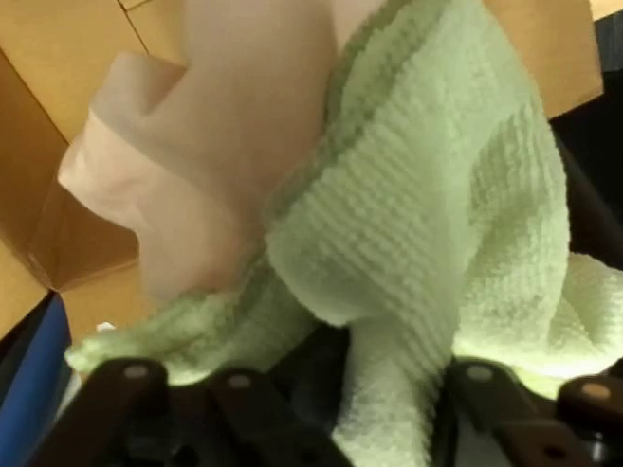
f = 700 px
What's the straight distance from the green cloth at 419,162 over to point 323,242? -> roughly 2.4 cm
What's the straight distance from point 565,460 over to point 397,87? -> roughly 7.4 cm
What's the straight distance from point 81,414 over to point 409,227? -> roughly 7.0 cm
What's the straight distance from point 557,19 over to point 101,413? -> roughly 34.0 cm
